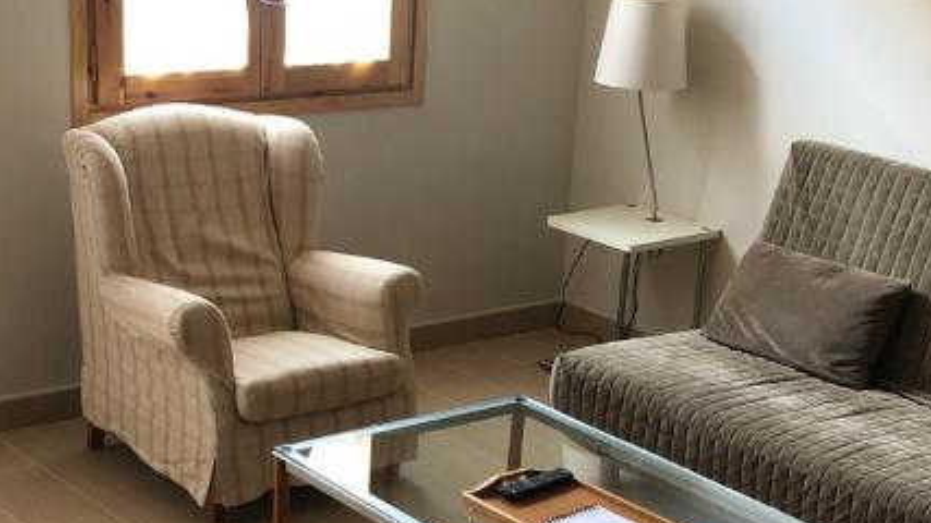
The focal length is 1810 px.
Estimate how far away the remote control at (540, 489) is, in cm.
400.2
